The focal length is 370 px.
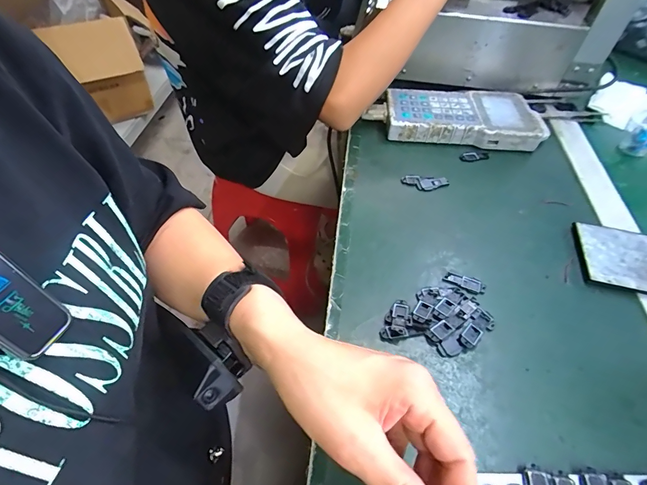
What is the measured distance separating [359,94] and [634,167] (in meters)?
0.398

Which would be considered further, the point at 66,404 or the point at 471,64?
the point at 471,64

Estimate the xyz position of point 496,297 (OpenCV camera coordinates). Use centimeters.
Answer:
(16.5, 5.3, 35.0)

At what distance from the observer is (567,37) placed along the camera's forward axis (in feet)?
1.611

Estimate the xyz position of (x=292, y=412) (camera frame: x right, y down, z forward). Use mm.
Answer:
(-17, 94, 203)

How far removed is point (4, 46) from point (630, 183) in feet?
2.248

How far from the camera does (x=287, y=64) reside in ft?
1.485

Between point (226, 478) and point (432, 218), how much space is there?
339 millimetres

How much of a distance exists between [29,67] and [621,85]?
0.796 meters

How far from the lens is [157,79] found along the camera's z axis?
1.532 metres

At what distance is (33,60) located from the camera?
0.211 m

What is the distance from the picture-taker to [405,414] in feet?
0.636

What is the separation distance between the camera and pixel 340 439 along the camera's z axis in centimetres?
18.5

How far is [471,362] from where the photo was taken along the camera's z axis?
12.23 inches

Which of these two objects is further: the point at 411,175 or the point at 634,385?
the point at 411,175

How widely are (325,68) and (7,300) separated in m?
0.402

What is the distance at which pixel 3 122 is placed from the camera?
0.183 meters

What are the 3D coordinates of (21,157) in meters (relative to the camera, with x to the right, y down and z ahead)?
(-0.154, -0.043, 0.186)

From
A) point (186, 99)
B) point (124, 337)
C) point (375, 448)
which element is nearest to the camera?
point (375, 448)

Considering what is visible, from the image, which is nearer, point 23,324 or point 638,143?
point 23,324

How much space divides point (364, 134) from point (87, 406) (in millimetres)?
434

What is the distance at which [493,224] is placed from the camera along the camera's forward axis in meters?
0.413

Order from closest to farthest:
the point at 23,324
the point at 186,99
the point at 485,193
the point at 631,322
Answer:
the point at 23,324, the point at 631,322, the point at 485,193, the point at 186,99
